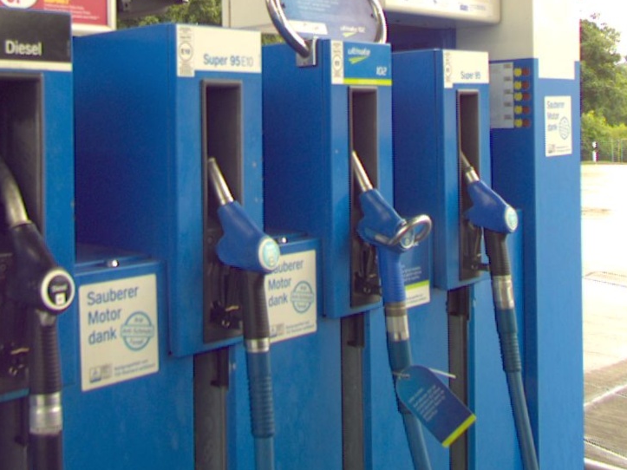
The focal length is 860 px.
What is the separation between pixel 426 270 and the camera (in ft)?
31.8

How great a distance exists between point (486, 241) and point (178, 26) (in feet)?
34.6

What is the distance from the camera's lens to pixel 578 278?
30.7 ft

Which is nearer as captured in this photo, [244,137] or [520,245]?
[244,137]

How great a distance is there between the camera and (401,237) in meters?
12.5

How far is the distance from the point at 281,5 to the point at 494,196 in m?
19.1

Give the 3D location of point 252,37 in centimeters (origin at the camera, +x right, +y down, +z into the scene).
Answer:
(-11, -34, 154)

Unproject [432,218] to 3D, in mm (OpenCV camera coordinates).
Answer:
(1912, -302, 14745)

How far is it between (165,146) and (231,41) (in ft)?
1.08

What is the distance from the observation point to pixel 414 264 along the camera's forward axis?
32.8ft

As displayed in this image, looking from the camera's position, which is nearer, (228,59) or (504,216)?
(228,59)

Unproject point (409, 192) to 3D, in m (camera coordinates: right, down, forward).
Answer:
(2.21, -0.97, 20.78)

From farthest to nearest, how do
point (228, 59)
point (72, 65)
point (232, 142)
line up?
point (232, 142) → point (228, 59) → point (72, 65)

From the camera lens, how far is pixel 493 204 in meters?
18.0

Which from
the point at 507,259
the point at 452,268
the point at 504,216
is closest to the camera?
the point at 452,268

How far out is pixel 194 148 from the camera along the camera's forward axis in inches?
74.8

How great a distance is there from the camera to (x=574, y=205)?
1820 cm

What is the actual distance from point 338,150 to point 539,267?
8244 mm

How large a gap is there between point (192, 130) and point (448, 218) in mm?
13131

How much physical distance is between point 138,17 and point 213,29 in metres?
0.15

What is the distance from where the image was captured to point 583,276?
9.54 metres

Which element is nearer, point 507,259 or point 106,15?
point 106,15

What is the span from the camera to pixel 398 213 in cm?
1523
